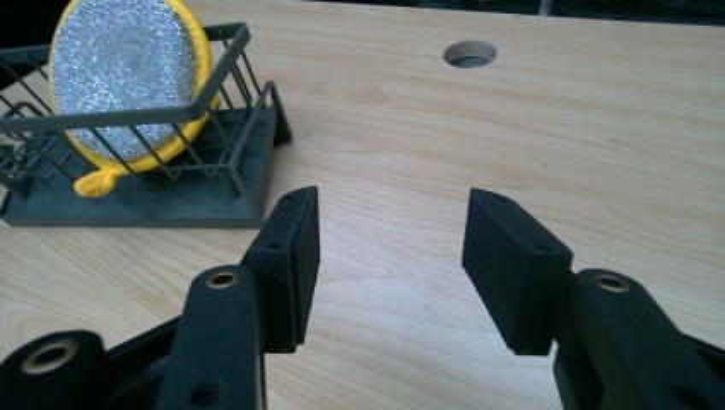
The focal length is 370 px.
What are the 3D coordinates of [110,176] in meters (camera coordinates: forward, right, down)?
(0.244, -0.167, -0.018)

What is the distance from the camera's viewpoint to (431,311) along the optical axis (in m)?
0.21

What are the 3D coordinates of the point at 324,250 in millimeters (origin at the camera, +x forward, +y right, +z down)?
(243, -25, 30)

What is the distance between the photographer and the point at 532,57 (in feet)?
1.12

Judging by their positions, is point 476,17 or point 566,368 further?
point 476,17

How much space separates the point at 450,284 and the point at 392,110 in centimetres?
17.0

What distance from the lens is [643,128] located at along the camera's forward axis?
264 millimetres

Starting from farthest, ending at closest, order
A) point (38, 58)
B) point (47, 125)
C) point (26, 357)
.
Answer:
point (38, 58) → point (47, 125) → point (26, 357)

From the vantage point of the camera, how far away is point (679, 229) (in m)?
0.21

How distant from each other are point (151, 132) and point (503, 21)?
0.35 meters

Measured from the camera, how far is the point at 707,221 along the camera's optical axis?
214mm

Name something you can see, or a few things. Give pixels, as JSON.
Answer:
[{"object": "dark wire basket", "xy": [224, 175]}]

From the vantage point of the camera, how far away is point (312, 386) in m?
0.19

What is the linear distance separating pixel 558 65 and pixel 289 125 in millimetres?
241

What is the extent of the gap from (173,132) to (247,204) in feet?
0.21

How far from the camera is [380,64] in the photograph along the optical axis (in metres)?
0.37

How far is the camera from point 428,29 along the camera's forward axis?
401 millimetres

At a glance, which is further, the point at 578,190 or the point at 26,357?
the point at 578,190
